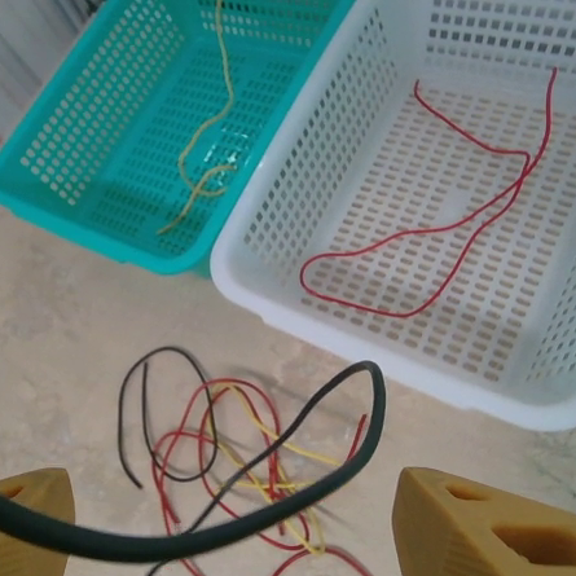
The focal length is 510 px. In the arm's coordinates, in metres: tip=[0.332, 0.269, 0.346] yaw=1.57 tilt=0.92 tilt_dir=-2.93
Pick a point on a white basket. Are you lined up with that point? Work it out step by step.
White basket: pixel (246, 260)
Where the gripper would land if lowered vertically: (355, 527)
Offset right in the image ≈ -0.060 m
Offset up in the image ≈ 0.191 m
Image right, in the arm's axes = (cos(yaw), sin(yaw)) = (cos(1.57), sin(1.57)) = (0.001, 1.000)
Image up, in the arm's axes = (-sin(yaw), cos(yaw)) = (-1.000, 0.001)
Move = offset right × image right + offset up × image up = -0.060 × (0.001, 1.000) + 0.191 × (-1.000, 0.001) = (-0.191, -0.060) m
Goal = tip + move = (0.332, 0.269) + (-0.191, -0.060) = (0.141, 0.209) m
Length of the move = √((-0.191)² + (-0.060)²) = 0.200 m
Lined up (within 0.02 m)? 0.200 ≥ 0.02, so no
